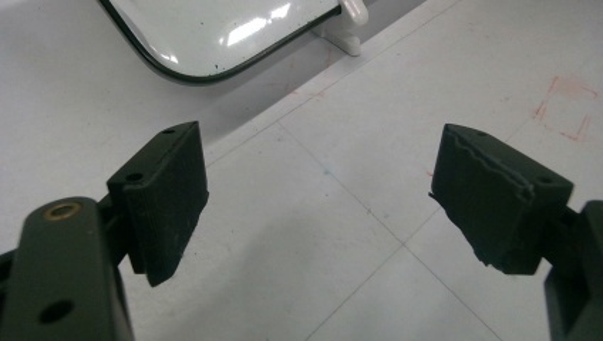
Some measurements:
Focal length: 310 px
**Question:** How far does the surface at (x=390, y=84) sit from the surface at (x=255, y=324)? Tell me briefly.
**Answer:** About 0.151 m, straight-line.

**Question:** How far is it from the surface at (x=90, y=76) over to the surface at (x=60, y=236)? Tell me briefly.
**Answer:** Straight line: 0.178 m.

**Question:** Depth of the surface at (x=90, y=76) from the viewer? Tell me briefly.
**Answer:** I'd estimate 0.197 m.

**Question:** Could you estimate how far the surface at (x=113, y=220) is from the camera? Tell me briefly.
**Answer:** Looks like 0.072 m.

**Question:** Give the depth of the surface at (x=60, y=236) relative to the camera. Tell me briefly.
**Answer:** Approximately 0.061 m.

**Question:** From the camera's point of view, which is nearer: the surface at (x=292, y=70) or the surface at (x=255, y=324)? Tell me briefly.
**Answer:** Going with the surface at (x=255, y=324).

